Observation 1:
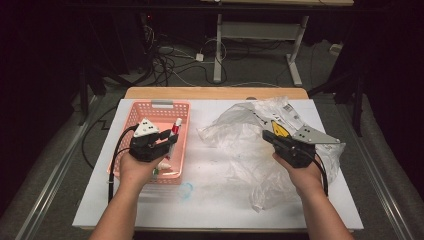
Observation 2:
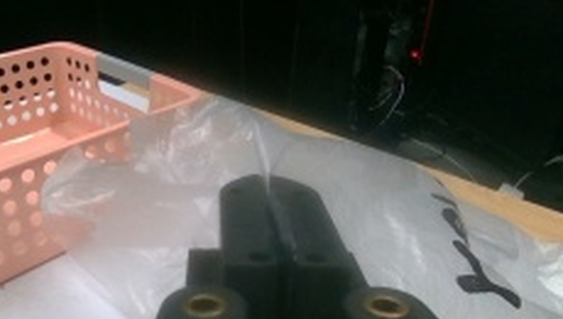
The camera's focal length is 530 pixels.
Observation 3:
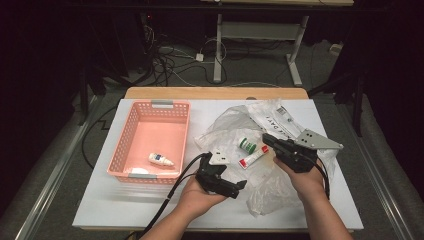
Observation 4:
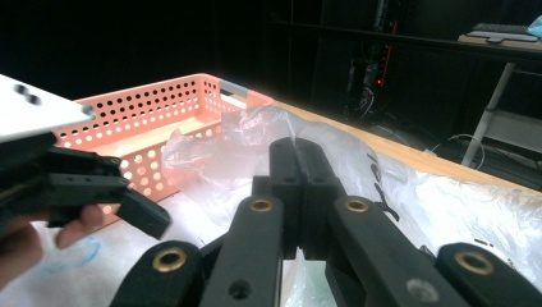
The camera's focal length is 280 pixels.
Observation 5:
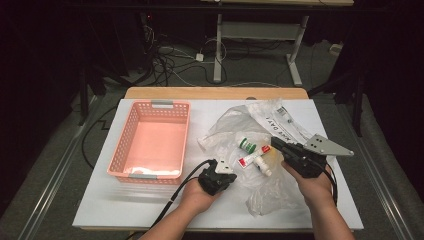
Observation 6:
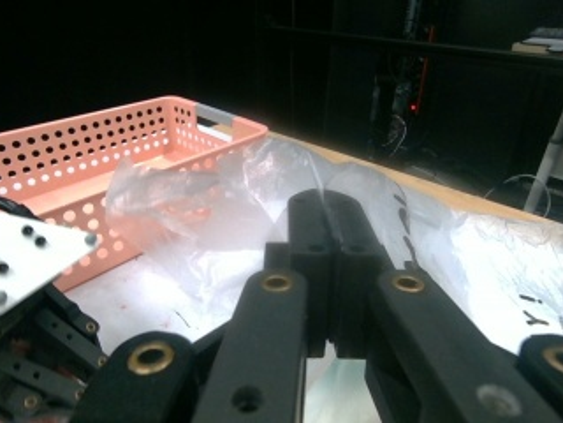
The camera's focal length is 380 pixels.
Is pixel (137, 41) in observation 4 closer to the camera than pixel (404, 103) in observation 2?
Yes
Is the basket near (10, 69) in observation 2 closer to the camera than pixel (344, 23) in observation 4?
Yes
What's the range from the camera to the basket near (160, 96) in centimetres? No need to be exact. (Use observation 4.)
49 cm
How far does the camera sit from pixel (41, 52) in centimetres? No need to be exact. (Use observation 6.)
96 cm
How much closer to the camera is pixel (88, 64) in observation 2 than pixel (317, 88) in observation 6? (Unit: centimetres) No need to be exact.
102 cm
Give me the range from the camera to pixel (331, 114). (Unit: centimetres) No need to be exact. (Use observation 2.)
175 cm
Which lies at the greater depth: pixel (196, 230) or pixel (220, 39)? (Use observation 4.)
Pixel (220, 39)
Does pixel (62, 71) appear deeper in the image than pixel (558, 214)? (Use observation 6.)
No
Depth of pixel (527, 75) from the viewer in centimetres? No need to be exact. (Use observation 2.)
174 cm
